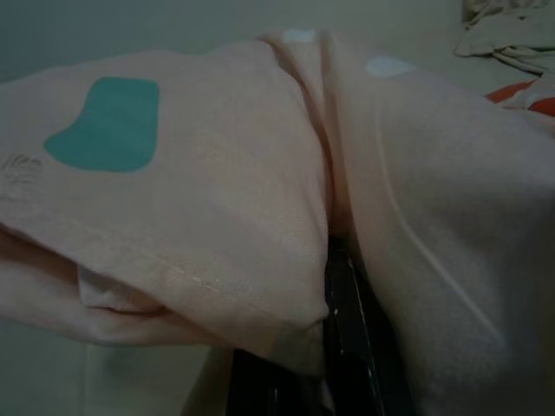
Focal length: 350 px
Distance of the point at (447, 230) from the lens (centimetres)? The camera is 6.4 cm from the point at (447, 230).
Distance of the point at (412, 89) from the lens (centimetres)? The camera is 8.3 cm from the point at (412, 89).
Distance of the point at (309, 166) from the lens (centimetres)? The camera is 8.6 cm from the point at (309, 166).
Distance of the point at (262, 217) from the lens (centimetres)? The camera is 7.0 cm from the point at (262, 217).
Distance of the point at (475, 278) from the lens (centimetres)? The camera is 6.1 cm from the point at (475, 278).
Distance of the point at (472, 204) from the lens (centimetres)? The camera is 6.2 cm from the point at (472, 204).
